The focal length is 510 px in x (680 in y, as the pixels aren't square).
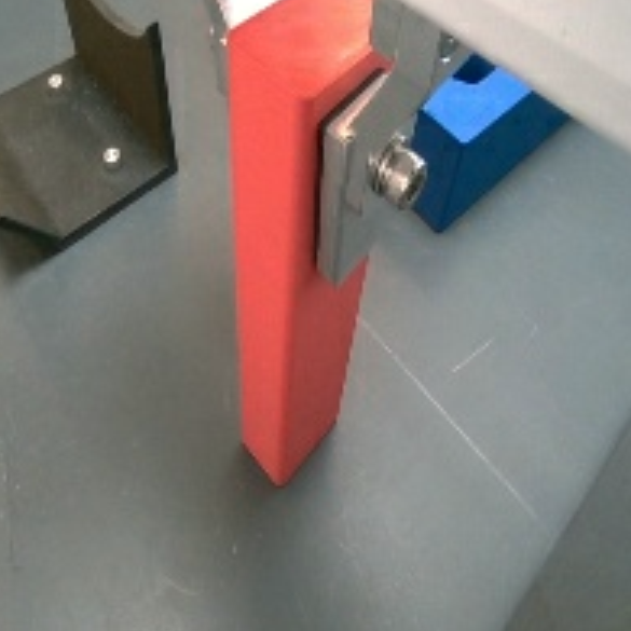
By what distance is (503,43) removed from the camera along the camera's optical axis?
0.068 metres

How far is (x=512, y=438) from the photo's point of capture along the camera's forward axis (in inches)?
9.60

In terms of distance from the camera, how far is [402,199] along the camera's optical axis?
0.413ft

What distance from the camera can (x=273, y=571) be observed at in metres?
0.207

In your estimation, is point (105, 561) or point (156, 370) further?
point (156, 370)

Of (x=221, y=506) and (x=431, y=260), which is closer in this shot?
(x=221, y=506)

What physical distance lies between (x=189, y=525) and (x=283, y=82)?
15.1 centimetres

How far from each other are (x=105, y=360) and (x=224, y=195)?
10.5cm

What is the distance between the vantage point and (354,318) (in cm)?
20.7

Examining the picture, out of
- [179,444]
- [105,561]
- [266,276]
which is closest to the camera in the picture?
[266,276]

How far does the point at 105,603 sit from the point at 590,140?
0.358 metres

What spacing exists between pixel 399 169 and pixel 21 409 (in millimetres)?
201

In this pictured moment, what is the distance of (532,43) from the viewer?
65 mm

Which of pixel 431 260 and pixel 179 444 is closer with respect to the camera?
pixel 179 444

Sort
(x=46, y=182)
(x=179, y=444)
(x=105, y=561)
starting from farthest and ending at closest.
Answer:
(x=46, y=182) > (x=179, y=444) > (x=105, y=561)

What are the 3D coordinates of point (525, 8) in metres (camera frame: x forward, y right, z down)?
(0.064, 0.026, -0.029)

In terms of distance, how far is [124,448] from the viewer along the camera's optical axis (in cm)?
22.5

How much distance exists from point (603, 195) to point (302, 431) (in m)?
0.235

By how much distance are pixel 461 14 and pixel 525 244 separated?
255mm

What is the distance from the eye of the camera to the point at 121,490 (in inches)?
8.50

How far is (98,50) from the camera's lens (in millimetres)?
308

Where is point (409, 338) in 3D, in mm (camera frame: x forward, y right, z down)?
(266, 48, 9)

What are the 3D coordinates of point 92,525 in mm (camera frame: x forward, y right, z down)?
(208, -95, 67)
